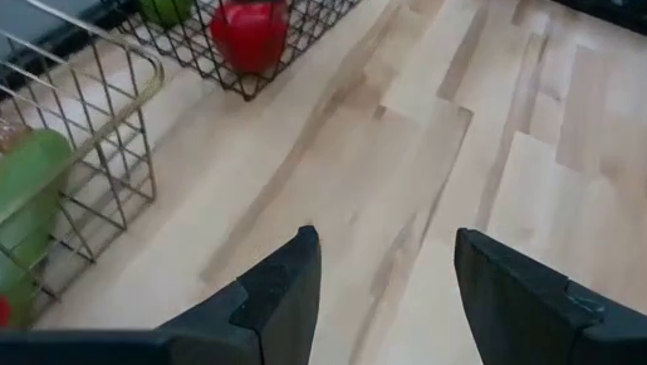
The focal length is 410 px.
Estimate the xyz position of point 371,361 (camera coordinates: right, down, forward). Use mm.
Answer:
(31, 115, 262)

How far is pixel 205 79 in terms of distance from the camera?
1.277 feet

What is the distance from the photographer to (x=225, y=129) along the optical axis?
1.175ft

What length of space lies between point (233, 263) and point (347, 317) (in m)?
0.09

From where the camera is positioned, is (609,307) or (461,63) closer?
(609,307)

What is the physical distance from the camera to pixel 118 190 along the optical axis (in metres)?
0.32

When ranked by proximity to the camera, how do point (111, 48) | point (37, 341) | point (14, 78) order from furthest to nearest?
point (111, 48) > point (14, 78) > point (37, 341)

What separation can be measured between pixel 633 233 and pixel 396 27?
32.0cm

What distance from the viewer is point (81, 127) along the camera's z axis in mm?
337

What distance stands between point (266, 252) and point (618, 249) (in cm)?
28.9

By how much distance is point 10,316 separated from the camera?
0.24 meters

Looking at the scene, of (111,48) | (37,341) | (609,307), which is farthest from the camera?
(111,48)

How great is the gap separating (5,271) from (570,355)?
282 mm

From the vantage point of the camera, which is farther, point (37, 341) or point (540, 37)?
point (540, 37)

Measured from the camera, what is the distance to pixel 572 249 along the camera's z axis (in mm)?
319

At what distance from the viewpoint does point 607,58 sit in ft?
1.55

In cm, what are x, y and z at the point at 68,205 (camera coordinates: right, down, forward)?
(-18.3, 1.7, 30.5)

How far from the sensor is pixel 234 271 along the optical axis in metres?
0.29

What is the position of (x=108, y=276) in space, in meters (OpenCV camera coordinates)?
(-0.141, 0.062, 0.280)

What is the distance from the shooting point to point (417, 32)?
0.47 metres

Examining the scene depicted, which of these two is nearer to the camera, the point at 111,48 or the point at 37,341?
the point at 37,341

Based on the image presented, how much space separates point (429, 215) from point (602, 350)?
0.28m

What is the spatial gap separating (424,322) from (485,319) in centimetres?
20.7
